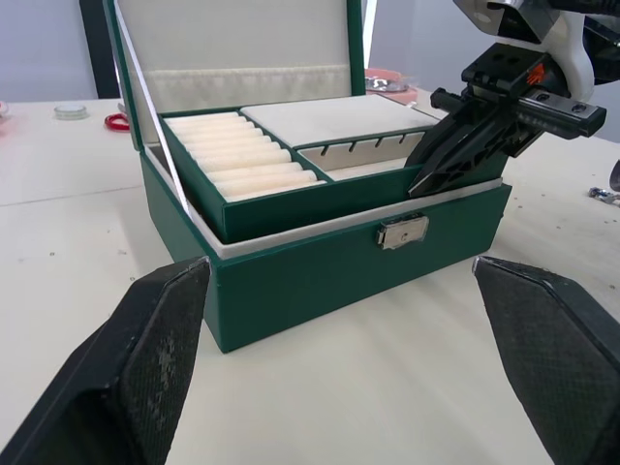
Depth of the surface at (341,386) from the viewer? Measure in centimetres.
It's 19.0 cm away.
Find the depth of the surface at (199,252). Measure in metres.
Depth: 0.194 m.
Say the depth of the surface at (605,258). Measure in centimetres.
Around 31.8 cm.
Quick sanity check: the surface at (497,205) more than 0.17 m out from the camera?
Yes
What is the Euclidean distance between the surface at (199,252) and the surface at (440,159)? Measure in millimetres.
Best guess: 147 mm.
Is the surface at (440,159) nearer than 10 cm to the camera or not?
No
